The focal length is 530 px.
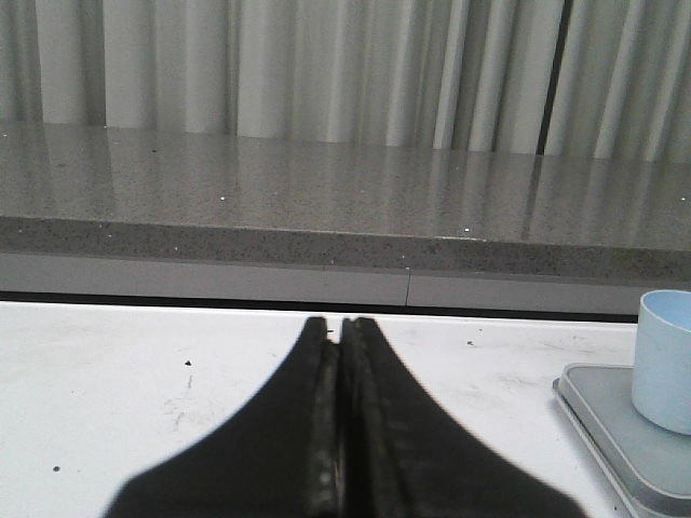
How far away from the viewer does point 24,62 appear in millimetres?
1076

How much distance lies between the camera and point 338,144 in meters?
1.14

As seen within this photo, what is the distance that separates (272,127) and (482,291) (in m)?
0.69

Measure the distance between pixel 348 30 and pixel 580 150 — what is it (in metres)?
0.59

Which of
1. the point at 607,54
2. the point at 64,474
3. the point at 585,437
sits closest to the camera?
the point at 64,474

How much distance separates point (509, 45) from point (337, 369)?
3.815ft

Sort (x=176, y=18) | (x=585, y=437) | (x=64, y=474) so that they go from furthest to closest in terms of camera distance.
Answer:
(x=176, y=18) → (x=585, y=437) → (x=64, y=474)

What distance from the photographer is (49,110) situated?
1.07m

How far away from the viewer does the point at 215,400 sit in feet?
1.41

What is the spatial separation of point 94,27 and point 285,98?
397mm

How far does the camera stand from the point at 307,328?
4.56 inches

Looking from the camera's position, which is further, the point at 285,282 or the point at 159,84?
the point at 159,84

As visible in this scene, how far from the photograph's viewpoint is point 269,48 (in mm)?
1076

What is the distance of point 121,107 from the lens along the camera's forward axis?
3.558ft

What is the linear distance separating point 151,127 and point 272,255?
0.69 metres

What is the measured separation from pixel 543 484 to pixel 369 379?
0.114 ft

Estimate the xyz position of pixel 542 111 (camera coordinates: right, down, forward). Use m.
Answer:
(0.428, -0.269, 1.161)

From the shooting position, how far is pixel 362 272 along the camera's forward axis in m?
0.58

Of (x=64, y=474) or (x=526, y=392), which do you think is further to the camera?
(x=526, y=392)

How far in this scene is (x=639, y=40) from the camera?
1126 millimetres

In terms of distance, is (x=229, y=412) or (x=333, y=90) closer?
(x=229, y=412)

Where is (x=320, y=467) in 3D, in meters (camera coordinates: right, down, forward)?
(-0.003, 0.028, 0.065)

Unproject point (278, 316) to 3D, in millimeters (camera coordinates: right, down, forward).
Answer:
(-74, 89, 576)
